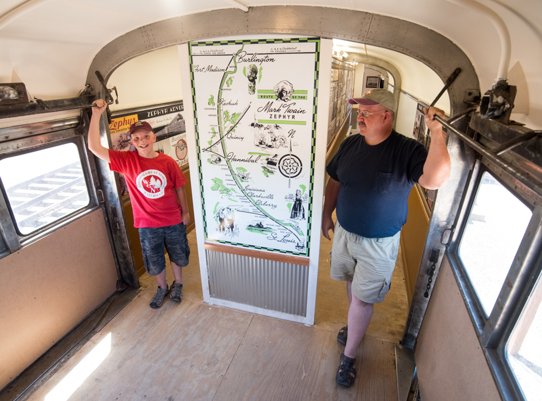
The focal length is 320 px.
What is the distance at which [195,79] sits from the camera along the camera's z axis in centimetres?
261

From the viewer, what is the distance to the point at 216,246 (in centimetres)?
317

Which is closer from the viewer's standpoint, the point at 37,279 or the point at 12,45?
the point at 12,45

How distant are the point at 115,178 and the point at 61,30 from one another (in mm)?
1410

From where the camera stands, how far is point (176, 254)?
3.34m

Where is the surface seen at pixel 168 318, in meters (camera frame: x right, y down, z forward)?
(-1.06, 1.22, 3.28)

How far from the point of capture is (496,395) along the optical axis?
135cm

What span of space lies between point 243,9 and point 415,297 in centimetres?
262

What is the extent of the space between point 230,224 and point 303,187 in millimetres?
825

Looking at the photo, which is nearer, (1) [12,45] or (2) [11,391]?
(1) [12,45]

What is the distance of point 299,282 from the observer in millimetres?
3055

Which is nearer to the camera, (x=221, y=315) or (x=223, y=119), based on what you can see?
(x=223, y=119)

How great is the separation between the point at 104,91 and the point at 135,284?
2.14m

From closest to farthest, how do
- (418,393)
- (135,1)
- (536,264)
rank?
(536,264) → (135,1) → (418,393)

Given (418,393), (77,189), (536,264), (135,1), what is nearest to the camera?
(536,264)

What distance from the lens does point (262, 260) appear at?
10.1ft

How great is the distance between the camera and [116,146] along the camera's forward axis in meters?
3.51

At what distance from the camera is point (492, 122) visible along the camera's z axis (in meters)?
1.58

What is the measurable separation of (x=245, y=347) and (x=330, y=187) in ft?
5.45

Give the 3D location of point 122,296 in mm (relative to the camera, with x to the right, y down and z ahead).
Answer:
(-1692, 1088, 3613)

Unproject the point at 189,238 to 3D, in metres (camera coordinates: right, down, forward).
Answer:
(-1.27, 0.60, 4.97)

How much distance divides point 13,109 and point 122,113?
133 centimetres

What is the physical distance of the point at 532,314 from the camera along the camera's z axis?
130cm
